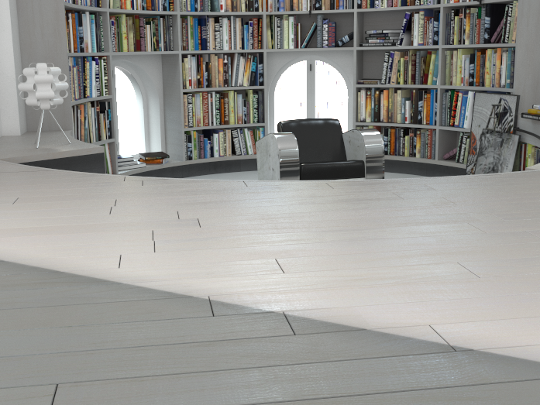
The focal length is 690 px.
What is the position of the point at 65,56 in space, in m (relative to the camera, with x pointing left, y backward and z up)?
(1.55, -5.14, 1.11)

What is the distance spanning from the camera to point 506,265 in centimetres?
183

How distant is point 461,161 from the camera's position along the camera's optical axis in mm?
6596

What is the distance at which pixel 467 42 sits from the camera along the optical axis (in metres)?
6.39

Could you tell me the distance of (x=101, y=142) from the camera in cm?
601

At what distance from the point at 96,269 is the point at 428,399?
102cm

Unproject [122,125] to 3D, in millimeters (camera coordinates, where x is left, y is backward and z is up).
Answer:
(5924, -27365, 3117)

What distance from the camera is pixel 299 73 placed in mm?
32031

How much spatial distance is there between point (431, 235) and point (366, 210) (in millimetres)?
384

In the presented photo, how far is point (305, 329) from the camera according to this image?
1429 mm

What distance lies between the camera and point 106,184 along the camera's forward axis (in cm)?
302

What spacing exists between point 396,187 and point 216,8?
461 cm

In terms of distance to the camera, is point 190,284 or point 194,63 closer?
point 190,284

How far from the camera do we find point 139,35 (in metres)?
6.50

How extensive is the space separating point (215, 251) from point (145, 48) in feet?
16.3

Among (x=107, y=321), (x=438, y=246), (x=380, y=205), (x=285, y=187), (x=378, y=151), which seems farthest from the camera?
(x=378, y=151)

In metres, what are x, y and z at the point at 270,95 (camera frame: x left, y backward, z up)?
(-0.01, -7.74, 1.21)

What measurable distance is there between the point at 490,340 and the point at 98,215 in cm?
151

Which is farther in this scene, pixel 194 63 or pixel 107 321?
pixel 194 63

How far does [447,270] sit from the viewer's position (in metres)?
1.80

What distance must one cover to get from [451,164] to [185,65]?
2.79 m

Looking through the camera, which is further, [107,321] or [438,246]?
[438,246]

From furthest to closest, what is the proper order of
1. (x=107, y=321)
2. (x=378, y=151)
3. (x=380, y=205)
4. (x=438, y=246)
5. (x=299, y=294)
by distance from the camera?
(x=378, y=151) → (x=380, y=205) → (x=438, y=246) → (x=299, y=294) → (x=107, y=321)
